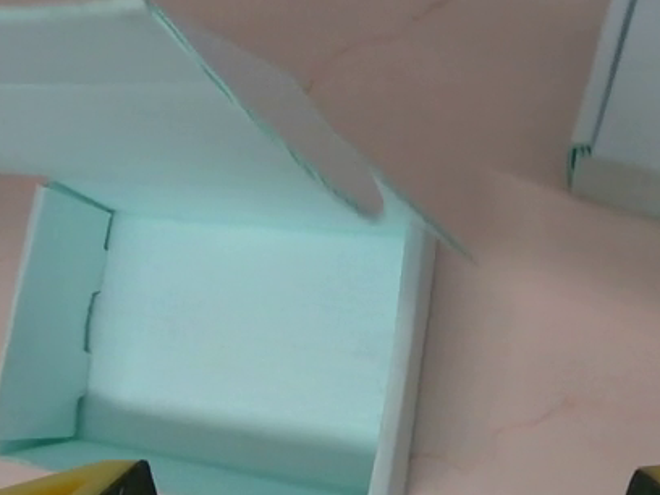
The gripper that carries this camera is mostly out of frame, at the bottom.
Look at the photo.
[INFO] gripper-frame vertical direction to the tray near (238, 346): Down.
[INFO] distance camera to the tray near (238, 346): 256 mm.
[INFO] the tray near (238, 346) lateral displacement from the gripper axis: Left 60 mm.
